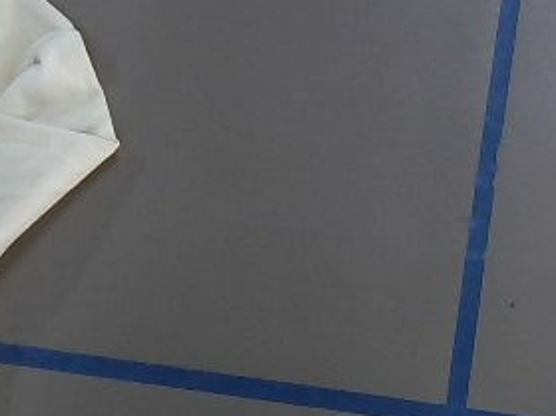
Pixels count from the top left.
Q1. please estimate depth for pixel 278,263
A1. Seen from the camera, pixel 278,263 lies at a depth of 458 millimeters.

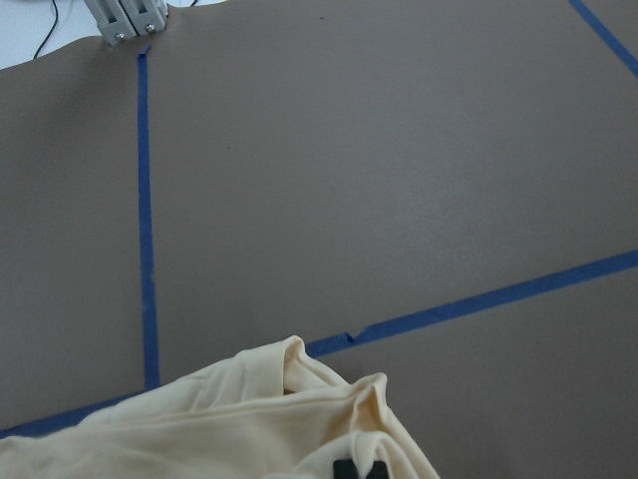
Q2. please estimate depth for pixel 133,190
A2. Seen from the camera, pixel 133,190 lies at a depth of 380 millimeters.

